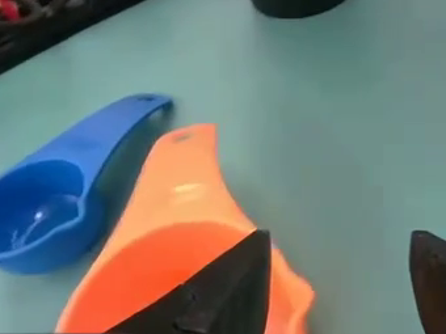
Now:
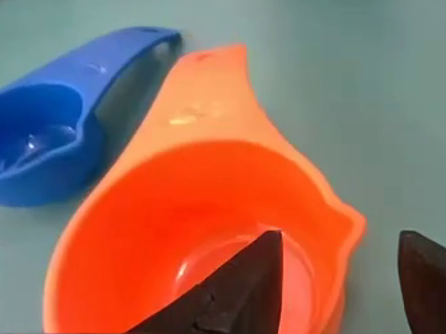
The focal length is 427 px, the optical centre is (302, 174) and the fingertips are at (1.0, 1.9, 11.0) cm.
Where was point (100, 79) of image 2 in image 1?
[100, 153]
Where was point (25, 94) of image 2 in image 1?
[33, 171]
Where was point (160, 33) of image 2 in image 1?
[156, 101]
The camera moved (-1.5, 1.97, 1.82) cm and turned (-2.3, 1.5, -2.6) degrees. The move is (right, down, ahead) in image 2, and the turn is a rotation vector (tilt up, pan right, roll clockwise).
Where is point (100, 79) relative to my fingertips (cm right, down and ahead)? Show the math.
Same point in image 1: (100, 153)
Lens distortion: small
With the camera's turn undone = (100, 153) rotated by (2.3, -1.5, 2.6) degrees = (87, 126)
Shift in y = 126 − 79 = 47 px
Pixels from centre = 126 − 174 = -48 px
Depth = (focal length × move down − pixels from centre × move ahead) ÷ shift = (427 × 1.97 − (-48) × 1.82) ÷ 47 = (841.19 − (-87.36)) ÷ 47 = 928.55 ÷ 47 = 19.8 cm
Right of the camera = (x − centre x) × depth ÷ focal length = (100 − 302) × 19.8 ÷ 427 = -9.4 cm
Down from the camera = (y − centre y) × depth ÷ focal length = (79 − 174) × 19.8 ÷ 427 = -4.4 cm
Offset = (right, down, depth) − fingertips = (-9.4, -4.4, 19.8) − (1.0, 1.9, 11.0) = (-10.4, -6.3, 8.8) cm
If I closed now, would that point be between the fingertips? no
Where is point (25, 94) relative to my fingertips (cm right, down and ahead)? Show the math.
Same point in image 1: (33, 171)
Lens distortion: small
With the camera's turn undone = (33, 171) rotated by (2.3, -1.5, 2.6) degrees = (17, 141)
Shift in y = 141 − 94 = 47 px
Pixels from centre = 141 − 174 = -33 px
Depth = (focal length × move down − pixels from centre × move ahead) ÷ shift = (427 × 1.97 − (-33) × 1.82) ÷ 47 = (841.19 − (-60.06)) ÷ 47 = 901.25 ÷ 47 = 19.2 cm
Right of the camera = (x − centre x) × depth ÷ focal length = (25 − 302) × 19.2 ÷ 427 = -12.5 cm
Down from the camera = (y − centre y) × depth ÷ focal length = (94 − 174) × 19.2 ÷ 427 = -3.6 cm
Offset = (right, down, depth) − fingertips = (-12.5, -3.6, 19.2) − (1.0, 1.9, 11.0) = (-13.5, -5.5, 8.2) cm
If I closed now, would that point be between the fingertips? no
